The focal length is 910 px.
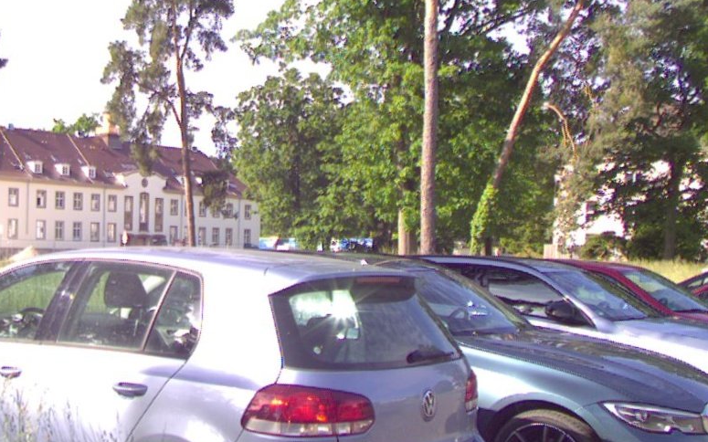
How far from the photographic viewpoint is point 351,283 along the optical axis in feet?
13.1

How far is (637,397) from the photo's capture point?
543 centimetres

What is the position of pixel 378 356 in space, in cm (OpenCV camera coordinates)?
(9, 54, 384)

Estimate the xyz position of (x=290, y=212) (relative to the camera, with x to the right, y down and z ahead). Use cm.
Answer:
(-571, -71, 8084)

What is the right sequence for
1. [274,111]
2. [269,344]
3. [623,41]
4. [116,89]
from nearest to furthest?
[269,344], [623,41], [116,89], [274,111]

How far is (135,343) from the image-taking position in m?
3.96

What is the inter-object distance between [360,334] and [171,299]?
881mm

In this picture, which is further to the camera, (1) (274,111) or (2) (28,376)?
(1) (274,111)

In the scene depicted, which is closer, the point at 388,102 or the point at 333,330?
the point at 333,330

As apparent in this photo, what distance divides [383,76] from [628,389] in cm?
4687

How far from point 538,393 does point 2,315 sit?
10.2 ft

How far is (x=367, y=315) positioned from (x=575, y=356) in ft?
5.29

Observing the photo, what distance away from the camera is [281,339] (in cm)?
371

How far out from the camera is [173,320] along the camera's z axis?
4203 millimetres

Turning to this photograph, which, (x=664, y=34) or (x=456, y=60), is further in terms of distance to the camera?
(x=456, y=60)

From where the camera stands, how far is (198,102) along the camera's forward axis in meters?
63.3

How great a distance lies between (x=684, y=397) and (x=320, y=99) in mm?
74240

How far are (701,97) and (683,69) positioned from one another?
313 centimetres

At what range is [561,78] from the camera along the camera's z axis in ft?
177

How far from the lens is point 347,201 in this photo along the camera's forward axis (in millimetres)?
81512

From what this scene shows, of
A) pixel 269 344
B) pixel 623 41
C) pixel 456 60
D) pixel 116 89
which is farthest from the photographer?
pixel 456 60

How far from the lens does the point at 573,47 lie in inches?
2147

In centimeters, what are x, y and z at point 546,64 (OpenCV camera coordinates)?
(1036, -841, 5515)
